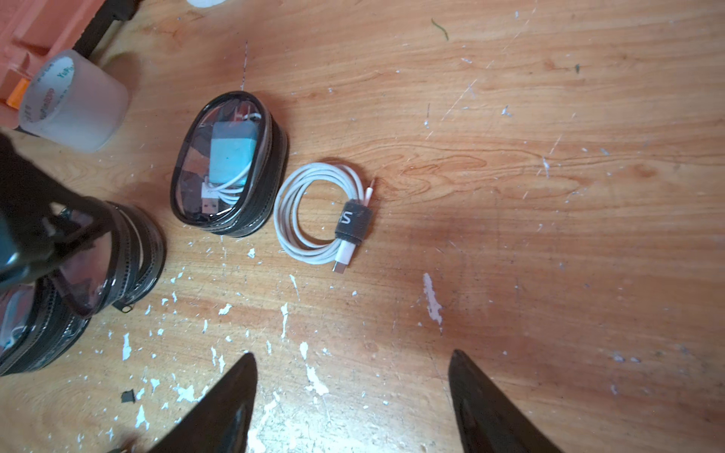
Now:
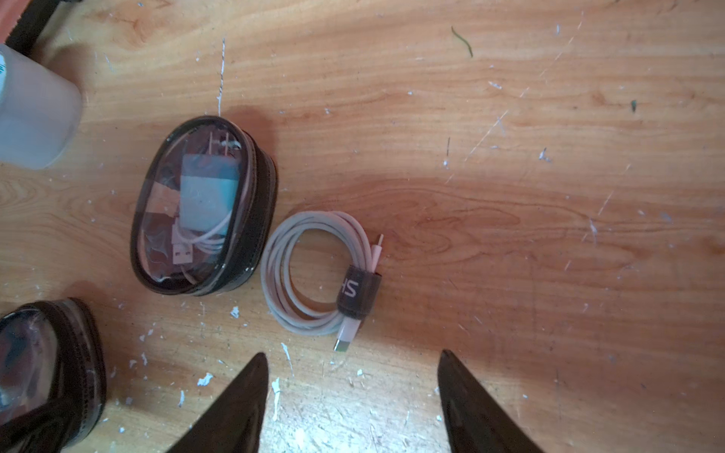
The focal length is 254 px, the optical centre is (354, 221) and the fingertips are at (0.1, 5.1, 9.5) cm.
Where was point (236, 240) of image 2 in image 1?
[254, 186]
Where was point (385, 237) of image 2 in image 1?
[376, 183]
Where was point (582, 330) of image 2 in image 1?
[537, 245]
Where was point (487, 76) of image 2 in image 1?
[460, 54]
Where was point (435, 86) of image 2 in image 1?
[418, 64]
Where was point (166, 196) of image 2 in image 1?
[198, 159]
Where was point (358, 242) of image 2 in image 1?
[354, 186]
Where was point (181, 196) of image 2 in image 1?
[211, 155]
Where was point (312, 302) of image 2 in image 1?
[316, 239]
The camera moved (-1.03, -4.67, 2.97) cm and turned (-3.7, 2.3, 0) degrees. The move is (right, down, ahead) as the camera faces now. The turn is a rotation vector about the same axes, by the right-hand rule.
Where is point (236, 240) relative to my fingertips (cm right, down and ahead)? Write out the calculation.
In image 1: (254, 186)
Lens distortion: small
Corrected for the turn = (254, 186) rotated by (3.7, -2.3, 0) degrees = (241, 168)
Parallax in y = 168 - 240 = -72 px
Pixels from centre = 168 - 221 = -53 px
Depth = (focal length * move down - pixels from centre * move ahead) / parallax = (254 * (-4.67) - (-53) * 2.97) / (-72) = (-1186.18 - (-157.41)) / (-72) = -1028.77 / (-72) = 14.3 cm
Right of the camera = (x - centre x) * depth / focal length = (236 - 354) * 14.3 / 254 = -6.6 cm
Down from the camera = (y - centre y) * depth / focal length = (240 - 221) * 14.3 / 254 = 1.1 cm
Offset = (right, down, depth) - fingertips = (-6.6, 1.1, 14.3) - (0.1, 5.1, 9.5) = (-6.7, -4.0, 4.8) cm
Between the fingers? no
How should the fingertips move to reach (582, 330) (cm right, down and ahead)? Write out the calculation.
In image 1: (537, 245)
Lens distortion: small
Corrected for the turn = (537, 245) rotated by (3.7, -2.3, 0) degrees = (521, 228)
Parallax in y = 228 - 330 = -102 px
Pixels from centre = 228 - 221 = 7 px
Depth = (focal length * move down - pixels from centre * move ahead) / parallax = (254 * (-4.67) - 7 * 2.97) / (-102) = (-1186.18 - 20.79) / (-102) = -1206.97 / (-102) = 11.8 cm
Right of the camera: about 10.6 cm
Down from the camera: about 4.8 cm
Offset = (right, down, depth) - fingertips = (10.6, 4.8, 11.8) - (0.1, 5.1, 9.5) = (10.5, -0.3, 2.3) cm
Between the fingers? no
